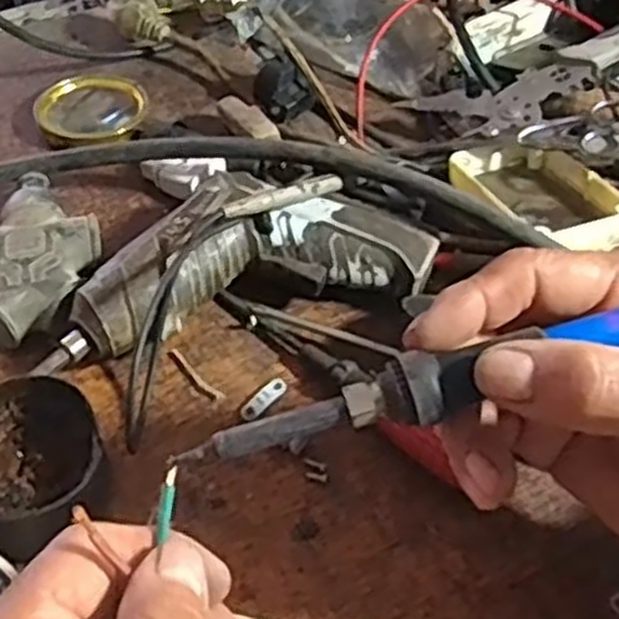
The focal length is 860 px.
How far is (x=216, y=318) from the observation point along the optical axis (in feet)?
1.389

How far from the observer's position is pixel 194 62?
1.826 feet

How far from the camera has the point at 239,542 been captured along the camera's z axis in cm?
35.2

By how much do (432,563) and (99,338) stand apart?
165 mm

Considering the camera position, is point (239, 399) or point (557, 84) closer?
point (239, 399)

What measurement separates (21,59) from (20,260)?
21.9 cm

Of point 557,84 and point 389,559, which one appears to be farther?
point 557,84

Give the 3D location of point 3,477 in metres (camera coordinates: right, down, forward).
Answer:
(-0.123, 0.066, 0.348)

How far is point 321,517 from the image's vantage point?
1.186ft

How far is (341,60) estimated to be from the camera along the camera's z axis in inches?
21.67

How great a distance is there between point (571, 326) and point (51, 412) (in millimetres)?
207

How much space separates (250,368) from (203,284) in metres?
0.045

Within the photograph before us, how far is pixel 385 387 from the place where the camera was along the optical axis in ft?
0.878

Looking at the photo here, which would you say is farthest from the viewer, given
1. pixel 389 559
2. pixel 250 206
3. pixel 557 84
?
pixel 557 84

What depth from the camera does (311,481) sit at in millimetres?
370

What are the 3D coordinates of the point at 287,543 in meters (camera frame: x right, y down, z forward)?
(-0.010, 0.091, 0.355)

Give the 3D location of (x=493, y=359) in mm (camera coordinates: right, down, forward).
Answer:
(53, 13, 258)

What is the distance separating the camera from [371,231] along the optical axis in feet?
1.355

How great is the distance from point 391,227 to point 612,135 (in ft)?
0.427

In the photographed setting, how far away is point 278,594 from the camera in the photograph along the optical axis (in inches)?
13.45

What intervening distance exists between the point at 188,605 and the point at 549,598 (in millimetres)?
164

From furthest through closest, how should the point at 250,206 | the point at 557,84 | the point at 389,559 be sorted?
the point at 557,84
the point at 250,206
the point at 389,559
